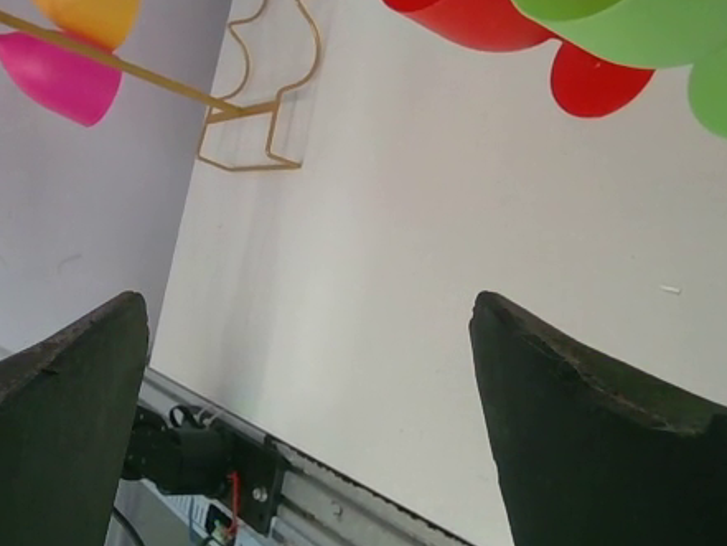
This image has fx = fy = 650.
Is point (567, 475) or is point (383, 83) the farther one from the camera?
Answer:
point (383, 83)
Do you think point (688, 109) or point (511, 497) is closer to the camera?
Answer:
point (511, 497)
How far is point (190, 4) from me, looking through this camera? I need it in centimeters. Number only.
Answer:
90
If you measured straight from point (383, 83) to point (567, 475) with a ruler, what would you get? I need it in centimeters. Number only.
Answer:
53
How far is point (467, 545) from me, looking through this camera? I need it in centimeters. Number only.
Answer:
44
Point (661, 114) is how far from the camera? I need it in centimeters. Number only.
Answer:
39
